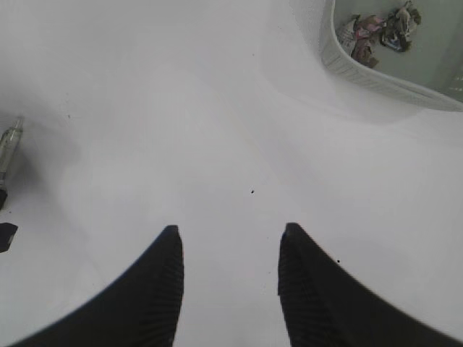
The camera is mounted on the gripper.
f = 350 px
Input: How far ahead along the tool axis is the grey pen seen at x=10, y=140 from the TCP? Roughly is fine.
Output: About 0.22 m.
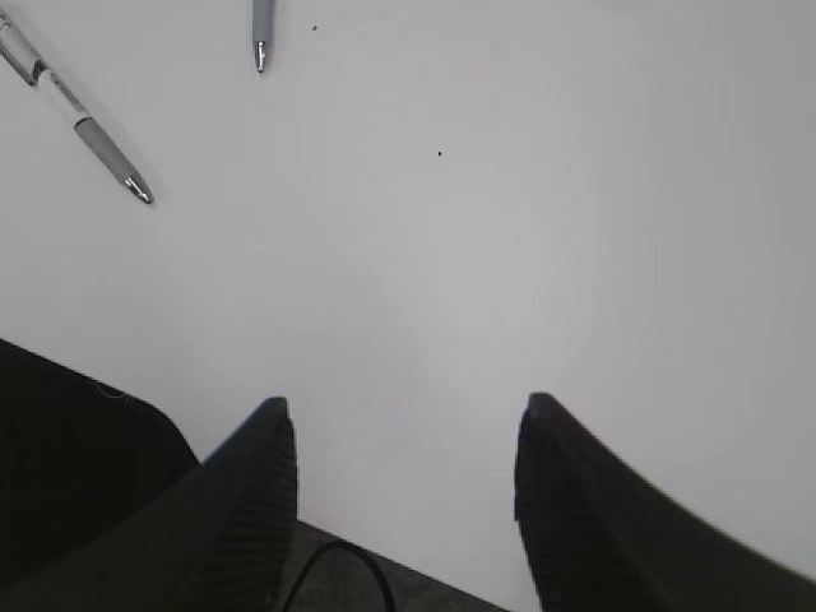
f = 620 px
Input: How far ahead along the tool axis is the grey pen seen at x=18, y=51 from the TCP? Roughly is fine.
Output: About 0.27 m.
